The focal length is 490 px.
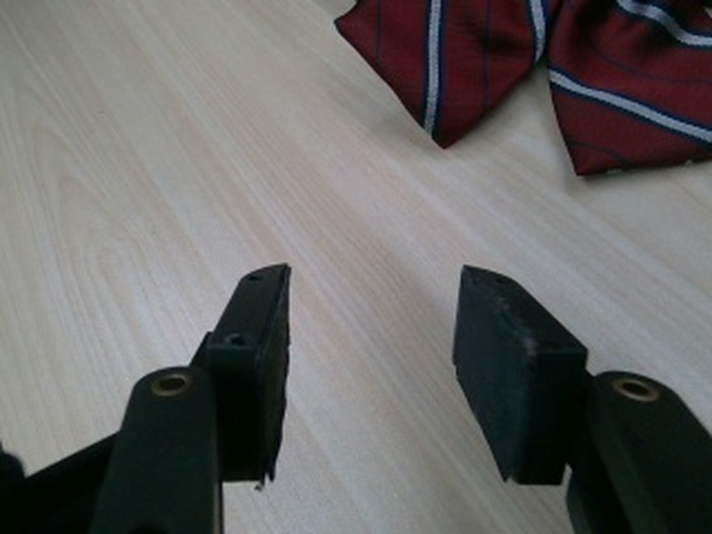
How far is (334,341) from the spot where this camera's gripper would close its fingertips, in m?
0.06

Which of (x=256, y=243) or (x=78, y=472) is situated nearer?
(x=78, y=472)

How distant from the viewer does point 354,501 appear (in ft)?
0.49

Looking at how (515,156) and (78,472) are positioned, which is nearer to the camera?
(78,472)

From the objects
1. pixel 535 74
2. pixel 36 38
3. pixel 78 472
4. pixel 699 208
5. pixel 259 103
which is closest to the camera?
pixel 78 472

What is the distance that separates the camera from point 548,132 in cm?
17.8

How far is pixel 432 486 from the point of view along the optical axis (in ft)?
0.48

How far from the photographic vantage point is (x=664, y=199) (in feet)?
0.53

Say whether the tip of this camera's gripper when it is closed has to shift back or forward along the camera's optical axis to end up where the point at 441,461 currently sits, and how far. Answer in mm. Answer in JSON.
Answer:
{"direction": "forward", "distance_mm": 35}

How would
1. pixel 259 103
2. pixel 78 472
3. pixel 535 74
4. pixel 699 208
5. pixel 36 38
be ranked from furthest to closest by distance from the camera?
pixel 36 38 → pixel 259 103 → pixel 535 74 → pixel 699 208 → pixel 78 472

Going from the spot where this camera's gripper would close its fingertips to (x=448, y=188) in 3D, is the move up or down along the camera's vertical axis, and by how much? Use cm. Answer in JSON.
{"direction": "up", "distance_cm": 3.5}

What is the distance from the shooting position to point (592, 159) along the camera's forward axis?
162mm

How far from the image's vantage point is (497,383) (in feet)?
0.27

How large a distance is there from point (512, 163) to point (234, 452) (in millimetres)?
142

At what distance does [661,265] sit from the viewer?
6.07 inches

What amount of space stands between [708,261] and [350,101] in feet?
0.45

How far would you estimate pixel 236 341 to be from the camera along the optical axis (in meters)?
0.07

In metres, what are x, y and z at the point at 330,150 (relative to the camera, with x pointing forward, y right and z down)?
(0.195, -0.011, -0.047)

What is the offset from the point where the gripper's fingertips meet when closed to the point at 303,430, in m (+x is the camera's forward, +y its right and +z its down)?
(0.046, -0.019, 0.048)

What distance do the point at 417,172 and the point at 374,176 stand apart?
0.02 meters

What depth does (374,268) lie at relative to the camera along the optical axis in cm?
17.4

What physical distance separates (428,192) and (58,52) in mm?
227

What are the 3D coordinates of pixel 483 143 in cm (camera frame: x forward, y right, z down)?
(18.2, 4.7, -4.6)

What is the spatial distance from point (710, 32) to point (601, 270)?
0.09m

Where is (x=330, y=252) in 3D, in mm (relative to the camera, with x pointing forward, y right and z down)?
(180, -10, -5)

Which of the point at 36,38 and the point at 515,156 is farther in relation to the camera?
the point at 36,38

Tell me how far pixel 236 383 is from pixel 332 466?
0.09 meters
